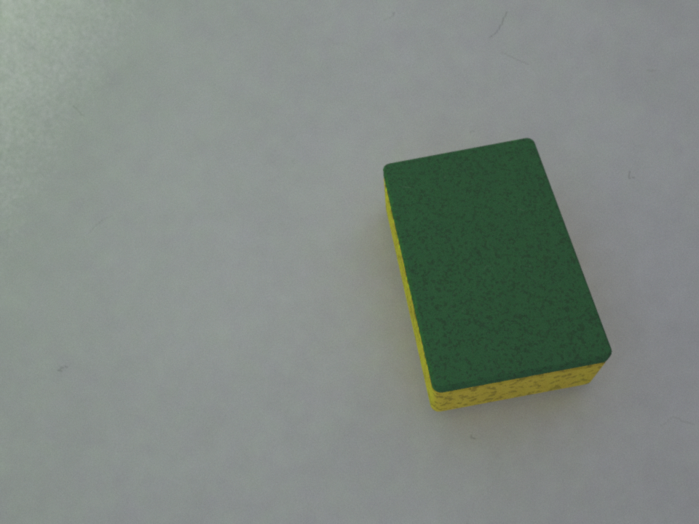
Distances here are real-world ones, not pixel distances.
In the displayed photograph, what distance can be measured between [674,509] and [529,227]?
115 mm

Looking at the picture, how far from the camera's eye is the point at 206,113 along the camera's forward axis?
1.141 feet

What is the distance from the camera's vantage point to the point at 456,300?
0.251m

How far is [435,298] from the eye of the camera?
0.829ft

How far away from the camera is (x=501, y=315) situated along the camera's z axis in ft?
0.811

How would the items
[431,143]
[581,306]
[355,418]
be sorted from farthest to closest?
[431,143], [355,418], [581,306]

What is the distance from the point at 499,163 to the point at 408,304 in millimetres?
70

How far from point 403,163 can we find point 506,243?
0.183 feet

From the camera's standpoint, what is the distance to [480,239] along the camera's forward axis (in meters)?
0.262

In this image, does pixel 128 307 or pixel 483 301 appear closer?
pixel 483 301

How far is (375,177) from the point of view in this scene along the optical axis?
1.051ft

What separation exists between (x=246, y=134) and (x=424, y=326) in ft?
0.493

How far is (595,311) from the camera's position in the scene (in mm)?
245

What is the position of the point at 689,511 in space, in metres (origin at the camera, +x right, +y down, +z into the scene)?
(0.123, 0.090, 0.242)

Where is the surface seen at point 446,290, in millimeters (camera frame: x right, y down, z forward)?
(37, 11, 254)

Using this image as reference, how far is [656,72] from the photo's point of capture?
1.098 feet

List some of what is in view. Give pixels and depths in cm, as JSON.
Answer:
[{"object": "sponge", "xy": [491, 276], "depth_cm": 25.5}]

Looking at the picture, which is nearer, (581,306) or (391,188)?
(581,306)
